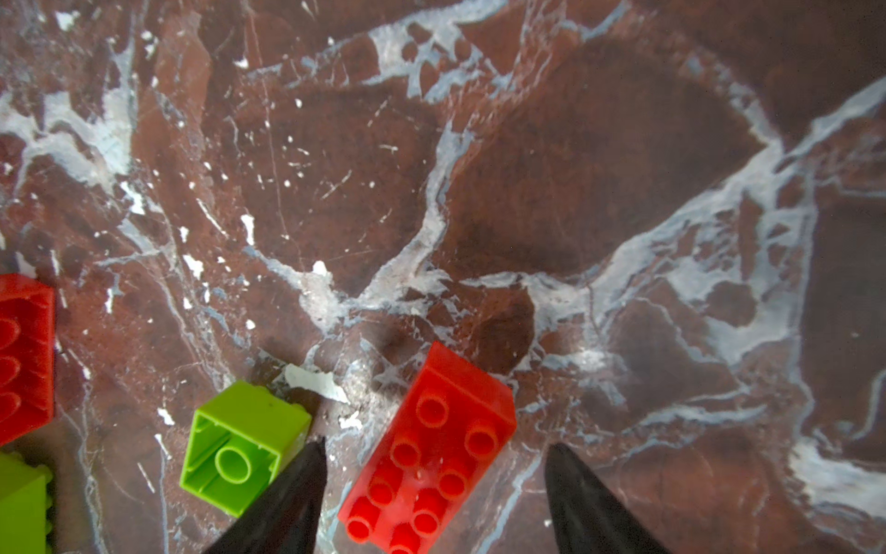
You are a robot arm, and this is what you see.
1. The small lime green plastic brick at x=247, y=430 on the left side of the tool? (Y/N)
Y
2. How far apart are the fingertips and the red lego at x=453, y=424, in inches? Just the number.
0.5
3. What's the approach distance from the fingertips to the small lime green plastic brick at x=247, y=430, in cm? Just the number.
0.9
